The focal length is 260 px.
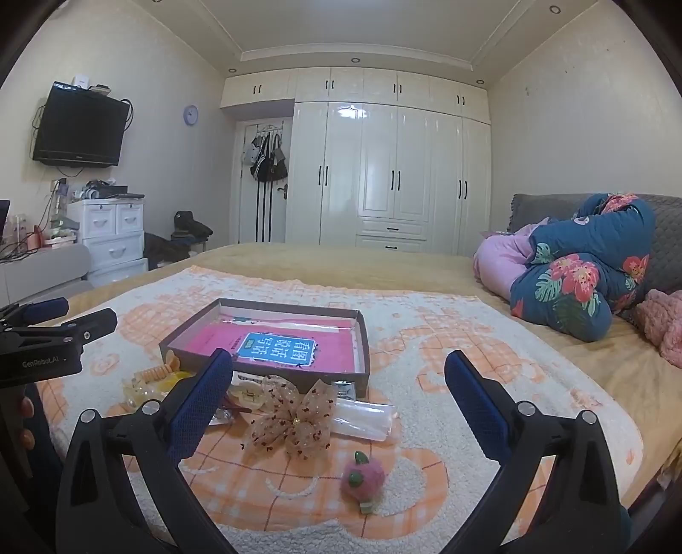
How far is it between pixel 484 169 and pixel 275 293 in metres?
2.953

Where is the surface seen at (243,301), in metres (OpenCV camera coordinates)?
(-0.198, 0.045, 0.523)

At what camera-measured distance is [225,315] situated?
52.1 cm

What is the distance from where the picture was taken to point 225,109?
261.4 centimetres

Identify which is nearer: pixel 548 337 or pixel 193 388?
pixel 193 388

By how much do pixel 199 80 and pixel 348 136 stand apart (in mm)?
1875

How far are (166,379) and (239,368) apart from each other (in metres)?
0.101

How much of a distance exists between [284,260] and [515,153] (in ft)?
8.234

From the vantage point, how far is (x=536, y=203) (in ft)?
5.089

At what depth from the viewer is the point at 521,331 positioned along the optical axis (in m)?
0.502

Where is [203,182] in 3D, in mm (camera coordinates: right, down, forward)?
(-1577, -1145, 2632)

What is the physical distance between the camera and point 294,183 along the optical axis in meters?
2.763

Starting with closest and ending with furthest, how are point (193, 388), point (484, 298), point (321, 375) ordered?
point (193, 388) < point (321, 375) < point (484, 298)

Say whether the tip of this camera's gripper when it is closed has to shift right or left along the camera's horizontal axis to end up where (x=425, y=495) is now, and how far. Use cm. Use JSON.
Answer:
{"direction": "right", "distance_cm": 7.4}

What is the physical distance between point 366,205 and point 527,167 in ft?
5.805

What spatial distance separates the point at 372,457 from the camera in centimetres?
20.9

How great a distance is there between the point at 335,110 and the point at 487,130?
6.075 ft

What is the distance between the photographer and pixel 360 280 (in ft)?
3.079

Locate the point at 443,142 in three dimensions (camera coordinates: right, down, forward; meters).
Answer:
(1.203, -1.571, 2.518)

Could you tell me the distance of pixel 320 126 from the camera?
2.587 meters

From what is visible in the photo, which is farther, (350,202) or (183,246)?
(350,202)

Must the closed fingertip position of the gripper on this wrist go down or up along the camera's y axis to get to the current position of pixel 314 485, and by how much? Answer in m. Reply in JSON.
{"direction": "down", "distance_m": 0.138}

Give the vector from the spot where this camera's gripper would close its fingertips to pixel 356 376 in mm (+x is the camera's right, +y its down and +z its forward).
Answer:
(21, 81, 176)

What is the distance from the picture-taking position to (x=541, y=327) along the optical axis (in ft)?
1.731

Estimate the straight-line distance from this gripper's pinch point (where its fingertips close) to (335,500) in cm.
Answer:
14.6

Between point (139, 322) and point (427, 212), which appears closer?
point (139, 322)

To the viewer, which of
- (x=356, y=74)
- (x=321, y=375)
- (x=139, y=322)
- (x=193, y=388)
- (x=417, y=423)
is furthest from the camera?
(x=356, y=74)
